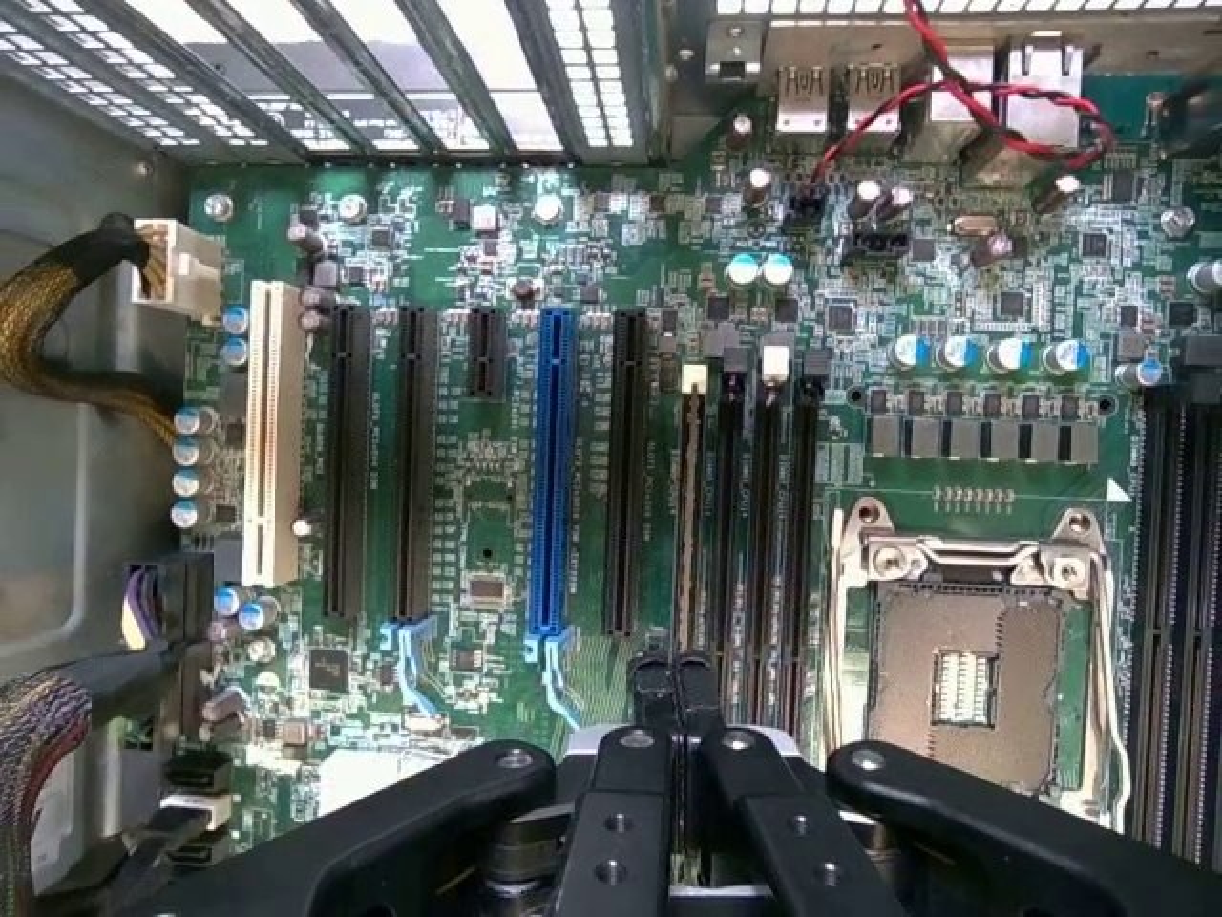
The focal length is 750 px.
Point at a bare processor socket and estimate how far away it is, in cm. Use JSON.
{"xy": [967, 669], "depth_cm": 20.5}
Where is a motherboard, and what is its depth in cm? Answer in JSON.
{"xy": [476, 553], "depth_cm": 21.9}
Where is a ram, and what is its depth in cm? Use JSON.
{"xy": [686, 499], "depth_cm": 21.0}
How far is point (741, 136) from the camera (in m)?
0.199
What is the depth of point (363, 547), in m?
0.220
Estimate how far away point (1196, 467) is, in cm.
19.7
